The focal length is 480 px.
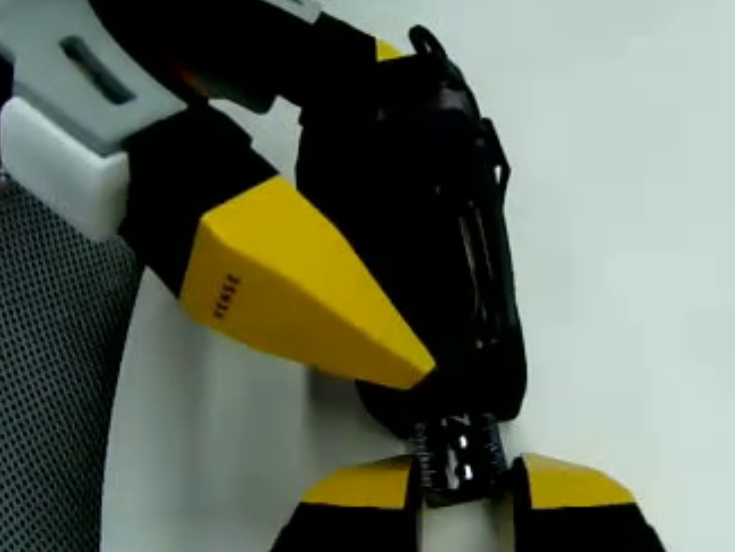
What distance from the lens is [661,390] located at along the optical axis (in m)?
0.120

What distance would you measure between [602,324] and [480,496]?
0.069 metres

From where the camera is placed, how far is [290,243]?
3.20 inches

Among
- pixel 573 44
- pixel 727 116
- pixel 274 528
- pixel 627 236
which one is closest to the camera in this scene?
pixel 274 528

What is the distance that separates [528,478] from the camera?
0.305ft

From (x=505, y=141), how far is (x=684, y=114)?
94 millimetres

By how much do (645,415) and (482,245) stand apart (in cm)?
7.7

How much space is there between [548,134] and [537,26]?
0.408 ft

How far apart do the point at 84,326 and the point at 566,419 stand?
211 millimetres

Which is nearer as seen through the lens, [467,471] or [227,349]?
[467,471]

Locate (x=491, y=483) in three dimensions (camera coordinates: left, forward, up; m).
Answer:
(-0.029, 0.108, -0.052)

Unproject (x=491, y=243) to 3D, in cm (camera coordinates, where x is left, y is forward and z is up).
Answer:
(-2.5, 9.5, 0.7)

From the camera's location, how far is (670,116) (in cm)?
18.7

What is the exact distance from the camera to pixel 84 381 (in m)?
0.195

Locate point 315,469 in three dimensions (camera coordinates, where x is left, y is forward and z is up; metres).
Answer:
(0.018, 0.140, -0.060)

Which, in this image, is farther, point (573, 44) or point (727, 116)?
point (573, 44)

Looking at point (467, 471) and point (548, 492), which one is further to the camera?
point (467, 471)

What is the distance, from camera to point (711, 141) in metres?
0.171

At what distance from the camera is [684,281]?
13.8 cm

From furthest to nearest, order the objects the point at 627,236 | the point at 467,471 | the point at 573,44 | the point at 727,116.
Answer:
the point at 573,44
the point at 727,116
the point at 627,236
the point at 467,471

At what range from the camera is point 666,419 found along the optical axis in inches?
4.52

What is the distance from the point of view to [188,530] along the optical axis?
0.138 metres

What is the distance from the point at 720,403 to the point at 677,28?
259mm
